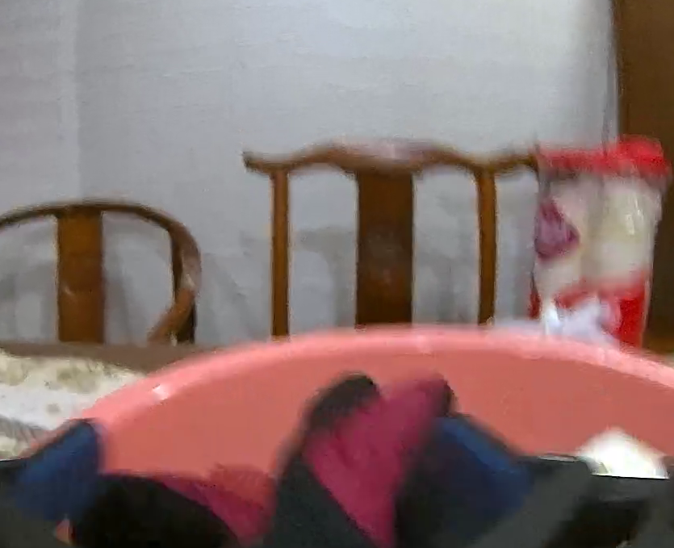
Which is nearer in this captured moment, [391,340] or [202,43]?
[391,340]

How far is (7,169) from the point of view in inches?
53.68

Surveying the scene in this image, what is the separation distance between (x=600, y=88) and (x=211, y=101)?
3.374ft

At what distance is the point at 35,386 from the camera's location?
0.53 metres

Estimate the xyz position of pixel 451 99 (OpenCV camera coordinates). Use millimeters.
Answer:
(283, -420, 1411)

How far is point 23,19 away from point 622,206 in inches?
55.90

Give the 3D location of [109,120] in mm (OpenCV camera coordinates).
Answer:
(-547, -377, 1366)

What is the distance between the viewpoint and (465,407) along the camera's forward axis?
13.85 inches

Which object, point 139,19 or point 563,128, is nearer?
point 139,19

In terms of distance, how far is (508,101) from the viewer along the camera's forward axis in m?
1.44

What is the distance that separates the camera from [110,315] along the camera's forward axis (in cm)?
140.5

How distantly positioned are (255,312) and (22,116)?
0.78 meters

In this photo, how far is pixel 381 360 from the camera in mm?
359

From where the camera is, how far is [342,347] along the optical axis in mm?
358

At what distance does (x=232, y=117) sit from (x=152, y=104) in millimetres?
199

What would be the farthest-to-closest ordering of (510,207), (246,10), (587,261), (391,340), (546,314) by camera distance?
(510,207) > (246,10) > (587,261) > (546,314) > (391,340)

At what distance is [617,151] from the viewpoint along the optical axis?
0.55 metres

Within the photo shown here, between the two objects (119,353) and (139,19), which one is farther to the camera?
(139,19)

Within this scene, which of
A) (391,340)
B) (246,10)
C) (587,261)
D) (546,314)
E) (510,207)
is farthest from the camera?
(510,207)

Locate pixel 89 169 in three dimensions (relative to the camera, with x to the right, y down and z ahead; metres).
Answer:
(-0.610, -0.263, 1.397)

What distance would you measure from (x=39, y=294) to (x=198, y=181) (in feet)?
1.65

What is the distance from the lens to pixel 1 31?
1.29 m

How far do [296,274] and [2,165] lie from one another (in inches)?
31.89
